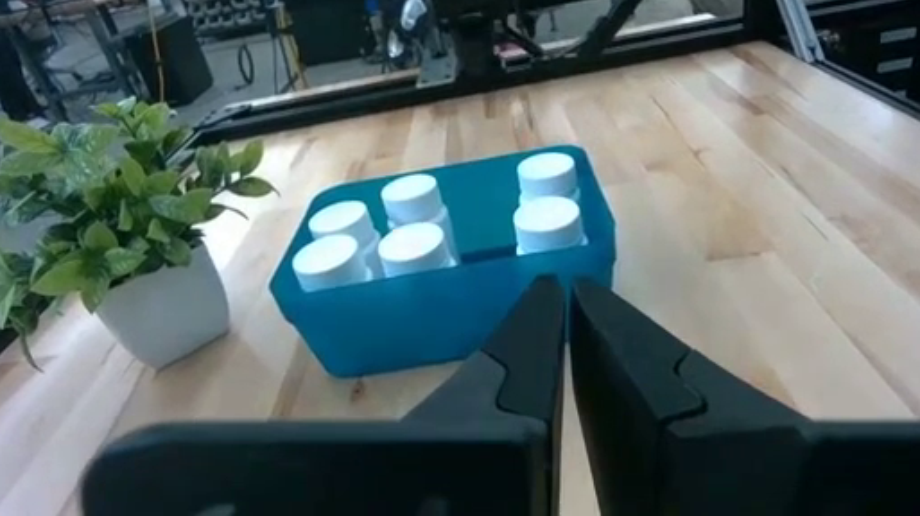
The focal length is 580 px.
Operator: how far between the plant near (x=126, y=194) and the bottle near (x=549, y=223)
Reply in plain English.
Robot: As the crow flies, the plant near (x=126, y=194) to the bottle near (x=549, y=223) is 22.7 centimeters.
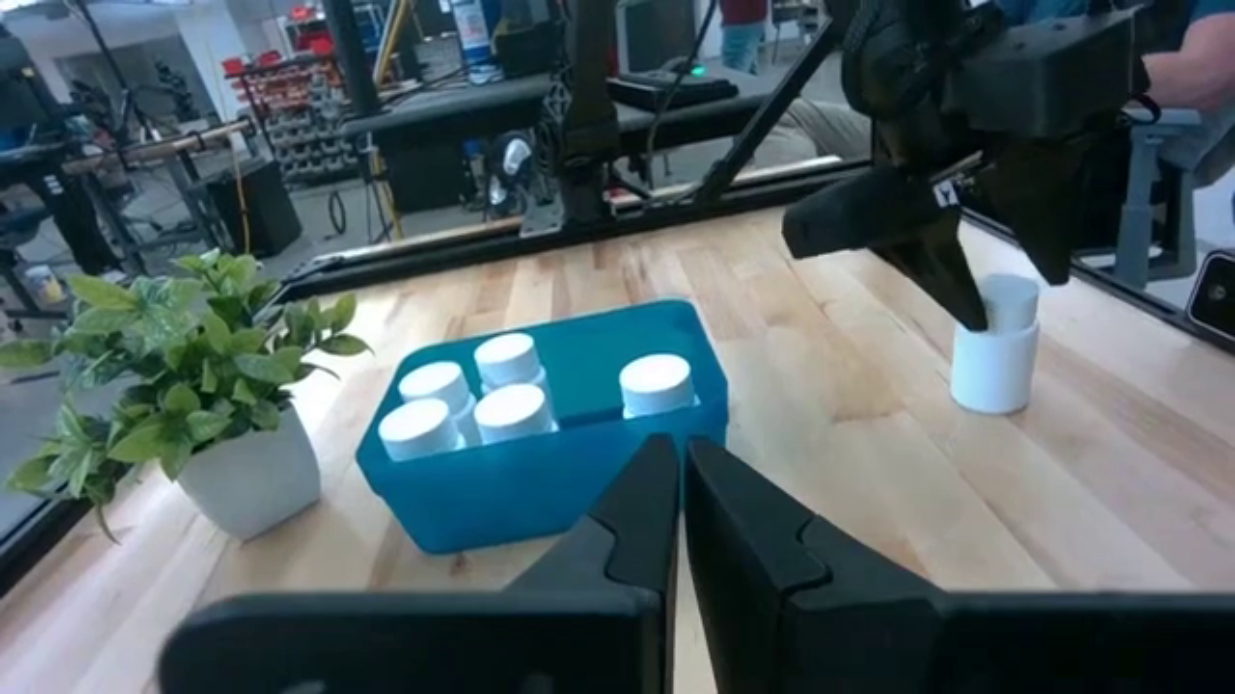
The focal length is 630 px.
Operator: how far between the bottle near (x=653, y=378) and the plant near (x=190, y=336)
Reply in plain English.
Robot: As the crow flies, the bottle near (x=653, y=378) to the plant near (x=190, y=336) is 23.2 centimeters.
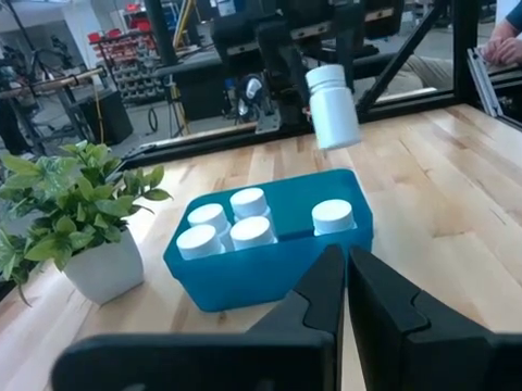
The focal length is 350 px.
Operator: how far between the white pot near (x=103, y=270) and the bottle near (x=333, y=212)
Reply in plain English.
Robot: As the crow flies, the white pot near (x=103, y=270) to the bottle near (x=333, y=212) is 24.2 centimeters.
